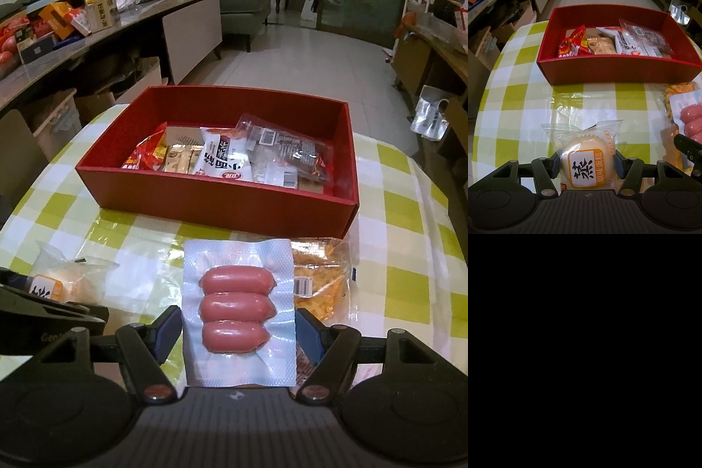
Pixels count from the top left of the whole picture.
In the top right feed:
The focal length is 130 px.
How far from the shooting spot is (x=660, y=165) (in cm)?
8.2

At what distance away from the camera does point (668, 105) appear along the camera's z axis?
195 mm

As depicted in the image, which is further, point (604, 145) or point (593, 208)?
point (604, 145)

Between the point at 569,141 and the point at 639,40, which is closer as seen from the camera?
the point at 569,141

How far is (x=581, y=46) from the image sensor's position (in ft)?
0.733

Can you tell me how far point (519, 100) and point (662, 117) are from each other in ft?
0.868

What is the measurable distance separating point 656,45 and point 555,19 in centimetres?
22.4

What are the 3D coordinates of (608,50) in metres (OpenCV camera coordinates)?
(0.041, -0.121, 0.219)

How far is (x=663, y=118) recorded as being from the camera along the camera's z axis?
8.14 inches

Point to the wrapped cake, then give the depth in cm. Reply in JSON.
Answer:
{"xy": [587, 160], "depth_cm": 11.3}

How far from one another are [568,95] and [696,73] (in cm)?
24.5

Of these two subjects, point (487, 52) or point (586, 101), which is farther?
point (487, 52)

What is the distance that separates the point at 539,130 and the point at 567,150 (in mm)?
116

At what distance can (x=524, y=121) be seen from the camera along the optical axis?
8.79 inches

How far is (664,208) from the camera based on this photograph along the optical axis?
0.138ft

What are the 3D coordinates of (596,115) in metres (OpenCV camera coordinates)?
(0.018, -0.002, 0.218)

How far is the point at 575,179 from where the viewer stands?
0.110m

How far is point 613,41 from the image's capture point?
0.761 feet
